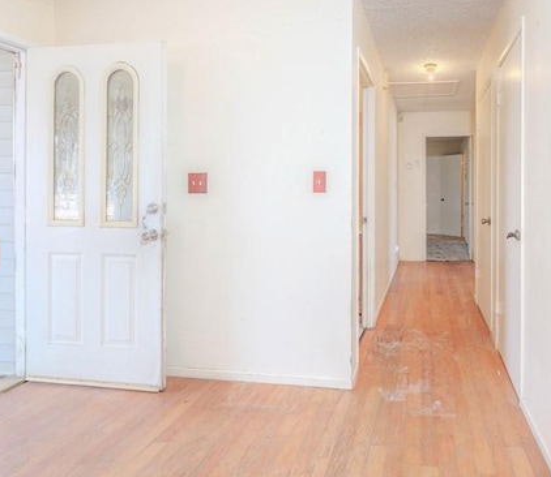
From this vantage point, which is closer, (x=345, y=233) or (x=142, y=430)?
(x=142, y=430)

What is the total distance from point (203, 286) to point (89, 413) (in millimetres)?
946

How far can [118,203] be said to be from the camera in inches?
125

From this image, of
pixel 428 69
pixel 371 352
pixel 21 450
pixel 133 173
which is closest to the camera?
pixel 21 450

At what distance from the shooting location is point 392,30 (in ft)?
14.0

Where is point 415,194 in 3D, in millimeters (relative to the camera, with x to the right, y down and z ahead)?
(2176, -695, 8809)

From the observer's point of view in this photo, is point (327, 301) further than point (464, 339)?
No

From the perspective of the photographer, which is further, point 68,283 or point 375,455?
point 68,283

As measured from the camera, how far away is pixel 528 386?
9.37 ft

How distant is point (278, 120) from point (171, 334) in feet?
4.77

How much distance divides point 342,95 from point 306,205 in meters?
0.66

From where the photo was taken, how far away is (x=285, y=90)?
319 cm

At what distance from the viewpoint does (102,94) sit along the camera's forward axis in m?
3.13

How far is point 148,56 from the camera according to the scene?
3.05 m

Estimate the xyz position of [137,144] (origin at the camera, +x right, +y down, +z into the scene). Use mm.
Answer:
(-783, -538, 3088)

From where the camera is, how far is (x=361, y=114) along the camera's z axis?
14.6ft

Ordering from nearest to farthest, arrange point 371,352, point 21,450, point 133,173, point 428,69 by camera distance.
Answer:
point 21,450
point 133,173
point 371,352
point 428,69

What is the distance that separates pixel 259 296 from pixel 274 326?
195 millimetres

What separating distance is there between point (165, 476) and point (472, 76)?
17.3 feet

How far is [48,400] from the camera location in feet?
9.86

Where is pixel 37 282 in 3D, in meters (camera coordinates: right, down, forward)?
(-1.42, 0.26, 3.27)

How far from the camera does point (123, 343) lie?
3195 millimetres

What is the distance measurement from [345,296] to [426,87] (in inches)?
170
